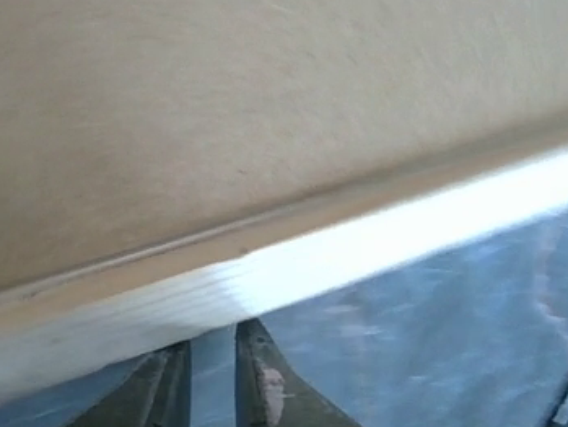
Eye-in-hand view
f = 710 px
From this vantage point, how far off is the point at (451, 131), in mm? 163 mm.
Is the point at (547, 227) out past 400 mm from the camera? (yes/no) No.
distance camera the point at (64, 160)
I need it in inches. 4.7 in.
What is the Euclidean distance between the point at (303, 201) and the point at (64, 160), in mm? 53 mm.
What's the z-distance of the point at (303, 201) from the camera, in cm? 15.1 cm.
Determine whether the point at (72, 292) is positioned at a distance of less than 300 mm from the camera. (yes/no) Yes.
